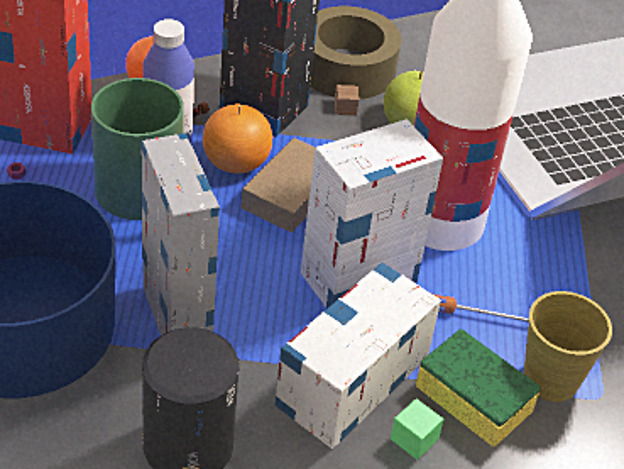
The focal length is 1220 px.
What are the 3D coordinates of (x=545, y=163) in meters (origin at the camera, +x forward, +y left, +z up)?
(1.290, -0.246, 0.075)

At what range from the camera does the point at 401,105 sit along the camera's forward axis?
4.214 ft

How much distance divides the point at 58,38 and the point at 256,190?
0.241 meters

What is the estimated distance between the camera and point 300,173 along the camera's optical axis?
4.012 feet

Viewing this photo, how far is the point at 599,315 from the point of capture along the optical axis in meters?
1.060

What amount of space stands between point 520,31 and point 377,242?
22.3 centimetres

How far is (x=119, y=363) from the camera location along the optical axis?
107.0 centimetres

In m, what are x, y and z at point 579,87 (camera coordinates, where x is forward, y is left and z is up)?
(1.392, -0.305, 0.168)

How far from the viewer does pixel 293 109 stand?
131.0cm

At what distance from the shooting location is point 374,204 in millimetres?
1051

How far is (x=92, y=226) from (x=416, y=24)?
56.4 centimetres

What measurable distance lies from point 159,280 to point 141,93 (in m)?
0.230

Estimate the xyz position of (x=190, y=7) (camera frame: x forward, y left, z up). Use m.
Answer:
(2.881, 0.290, 0.540)

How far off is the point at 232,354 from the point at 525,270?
0.370 meters

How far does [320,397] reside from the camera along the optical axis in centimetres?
99.6

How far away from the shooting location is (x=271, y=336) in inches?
43.56

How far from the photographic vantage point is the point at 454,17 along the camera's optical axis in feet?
3.427
